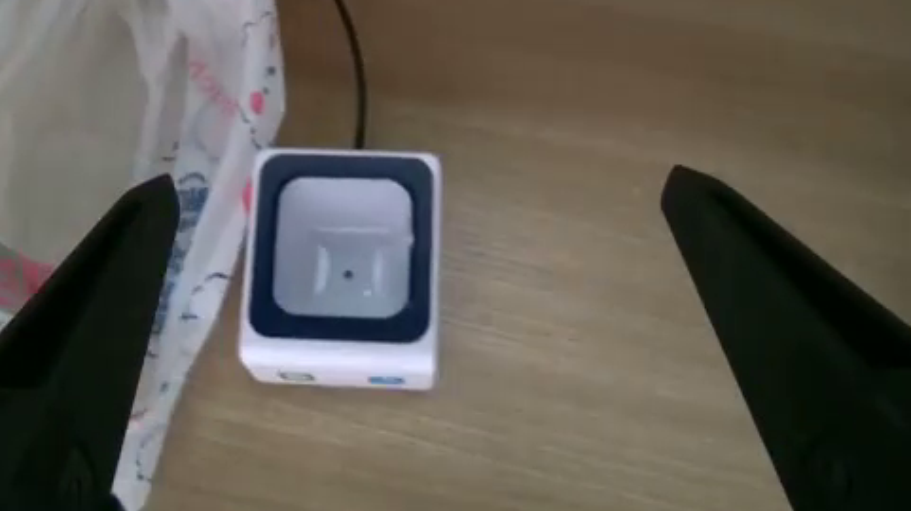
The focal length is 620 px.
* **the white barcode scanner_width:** 9.4 cm
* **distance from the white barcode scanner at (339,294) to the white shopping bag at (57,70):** 23.4 cm
